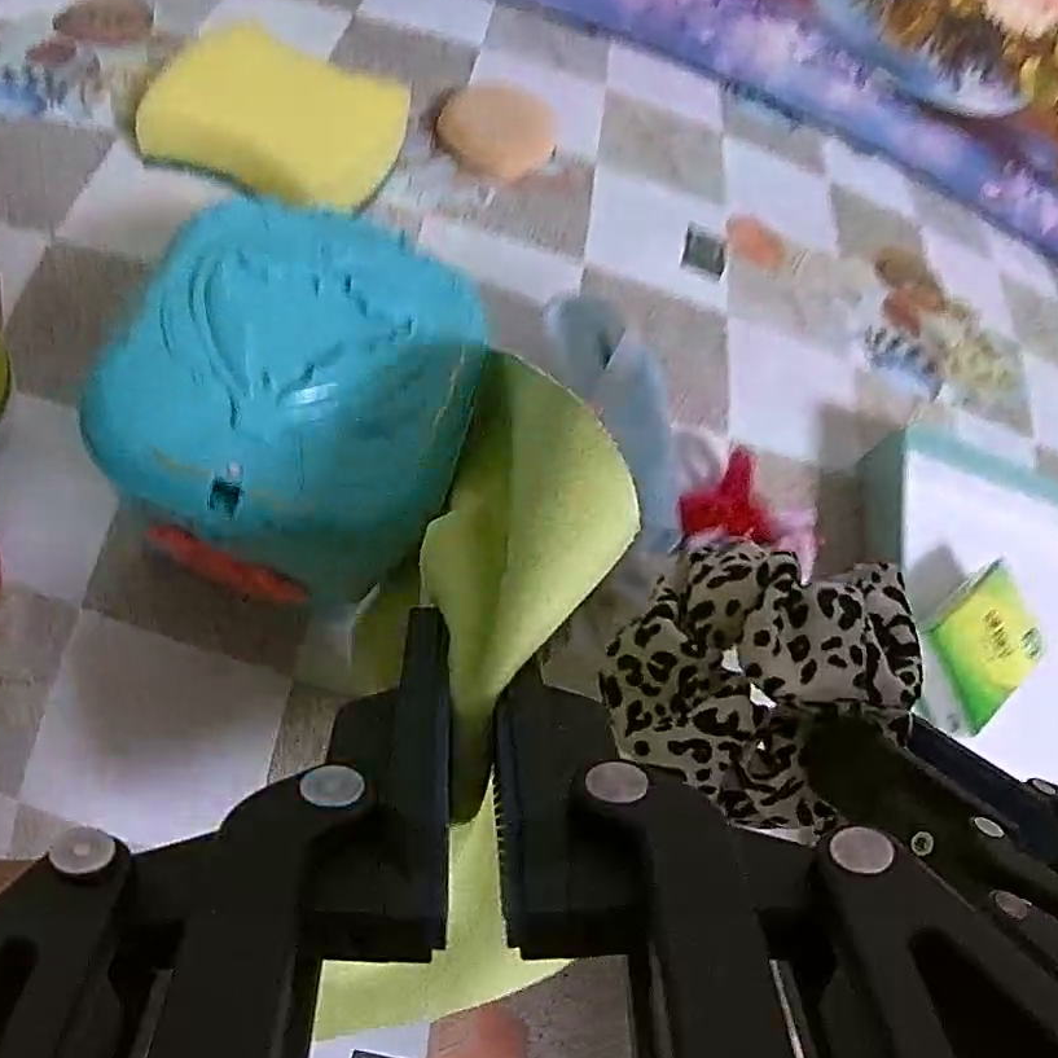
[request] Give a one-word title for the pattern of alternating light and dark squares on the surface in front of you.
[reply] Checkered
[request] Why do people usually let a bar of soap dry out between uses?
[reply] So it lasts longer
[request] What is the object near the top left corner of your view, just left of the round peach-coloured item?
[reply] It is a yellow sponge with wavy edges.
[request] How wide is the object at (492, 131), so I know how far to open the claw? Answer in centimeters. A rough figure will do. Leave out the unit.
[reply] 5
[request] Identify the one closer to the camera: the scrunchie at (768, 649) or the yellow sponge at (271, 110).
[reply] scrunchie
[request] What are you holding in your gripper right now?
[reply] You are holding a thin, floppy yellow-green sheet that looks like cloth.
